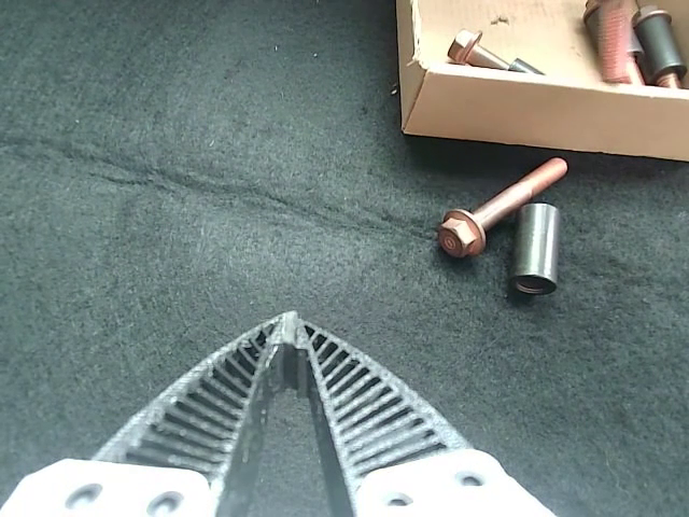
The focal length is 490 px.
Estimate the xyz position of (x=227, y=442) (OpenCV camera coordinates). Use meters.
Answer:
(-0.019, 0.035, 0.089)

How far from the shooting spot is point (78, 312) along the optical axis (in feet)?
0.58

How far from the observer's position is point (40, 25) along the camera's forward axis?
22.7 centimetres

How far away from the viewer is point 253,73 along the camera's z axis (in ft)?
0.77

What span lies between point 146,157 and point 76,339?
7.9cm

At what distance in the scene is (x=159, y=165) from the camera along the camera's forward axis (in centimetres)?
20.5

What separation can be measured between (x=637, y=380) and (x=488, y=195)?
9.7 cm

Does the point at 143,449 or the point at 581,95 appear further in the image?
the point at 581,95

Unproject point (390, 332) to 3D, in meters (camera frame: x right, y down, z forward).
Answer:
(0.021, 0.032, 0.190)

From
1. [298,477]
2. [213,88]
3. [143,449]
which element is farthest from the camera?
[213,88]

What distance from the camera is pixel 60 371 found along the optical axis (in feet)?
0.55

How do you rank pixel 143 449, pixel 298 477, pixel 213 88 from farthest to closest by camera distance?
1. pixel 213 88
2. pixel 298 477
3. pixel 143 449

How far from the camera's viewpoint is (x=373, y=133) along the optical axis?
229 millimetres

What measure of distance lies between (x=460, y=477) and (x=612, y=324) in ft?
0.52

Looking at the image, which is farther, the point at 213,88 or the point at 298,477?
the point at 213,88

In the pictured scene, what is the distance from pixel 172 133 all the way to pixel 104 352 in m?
0.10

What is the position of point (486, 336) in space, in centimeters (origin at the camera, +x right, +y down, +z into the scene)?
(6.0, 3.4, 19.5)

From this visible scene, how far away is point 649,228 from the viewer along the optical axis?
22.9 centimetres

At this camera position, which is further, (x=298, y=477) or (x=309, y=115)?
(x=309, y=115)

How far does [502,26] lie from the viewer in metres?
0.28

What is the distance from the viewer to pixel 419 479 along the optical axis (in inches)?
3.01

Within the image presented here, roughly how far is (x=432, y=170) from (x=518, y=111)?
0.04 metres

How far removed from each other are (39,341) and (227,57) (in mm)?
149
